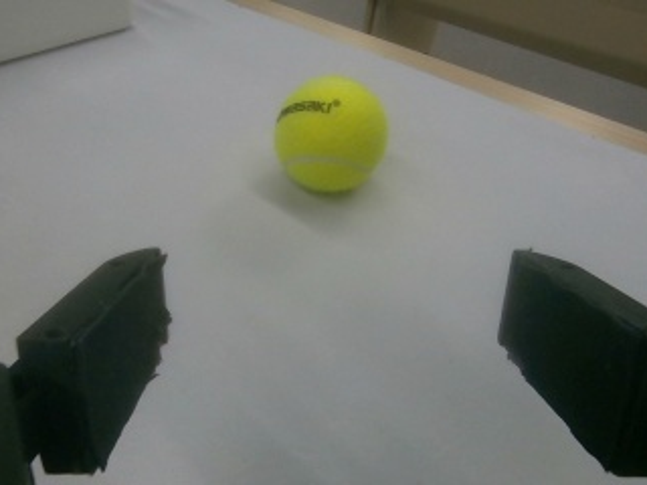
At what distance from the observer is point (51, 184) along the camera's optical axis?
260mm

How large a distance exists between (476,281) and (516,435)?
84mm

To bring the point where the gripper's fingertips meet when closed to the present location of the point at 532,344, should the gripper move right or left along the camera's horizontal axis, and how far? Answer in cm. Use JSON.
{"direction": "right", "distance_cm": 4.0}

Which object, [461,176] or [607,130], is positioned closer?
[461,176]

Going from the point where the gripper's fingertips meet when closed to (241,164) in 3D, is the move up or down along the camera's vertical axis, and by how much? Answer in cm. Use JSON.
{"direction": "up", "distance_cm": 6.0}

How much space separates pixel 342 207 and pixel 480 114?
0.185 m

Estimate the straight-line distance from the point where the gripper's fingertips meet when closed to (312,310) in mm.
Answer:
112

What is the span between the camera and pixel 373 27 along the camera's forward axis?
5.761ft

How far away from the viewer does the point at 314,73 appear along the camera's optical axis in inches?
15.92

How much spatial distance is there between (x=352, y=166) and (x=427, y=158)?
0.101 metres

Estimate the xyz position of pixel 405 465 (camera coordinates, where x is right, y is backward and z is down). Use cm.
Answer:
(3.2, -17.5, 8.8)

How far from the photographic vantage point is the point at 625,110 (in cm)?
224.7

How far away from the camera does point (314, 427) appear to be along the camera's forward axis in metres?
0.181

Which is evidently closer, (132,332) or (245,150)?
(132,332)

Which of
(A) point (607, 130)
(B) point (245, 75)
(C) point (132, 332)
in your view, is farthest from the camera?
(A) point (607, 130)

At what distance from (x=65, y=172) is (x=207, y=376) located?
0.570 ft

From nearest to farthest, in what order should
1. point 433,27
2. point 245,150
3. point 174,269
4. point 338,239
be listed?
point 174,269
point 338,239
point 245,150
point 433,27

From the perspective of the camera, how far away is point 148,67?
378 millimetres

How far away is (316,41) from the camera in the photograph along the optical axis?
45.8 centimetres

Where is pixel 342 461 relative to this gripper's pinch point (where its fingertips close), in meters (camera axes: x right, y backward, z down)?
(0.006, -0.060, 0.080)

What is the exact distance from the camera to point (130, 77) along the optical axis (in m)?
0.363

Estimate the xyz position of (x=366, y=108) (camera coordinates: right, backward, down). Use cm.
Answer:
(2.3, -24.4, -7.4)

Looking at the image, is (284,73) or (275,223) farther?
(284,73)

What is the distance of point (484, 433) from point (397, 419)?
0.037 meters

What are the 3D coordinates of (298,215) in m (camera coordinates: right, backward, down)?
(-0.016, -0.269, -0.017)

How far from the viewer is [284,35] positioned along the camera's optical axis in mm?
461

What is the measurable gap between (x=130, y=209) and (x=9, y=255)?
0.219 feet
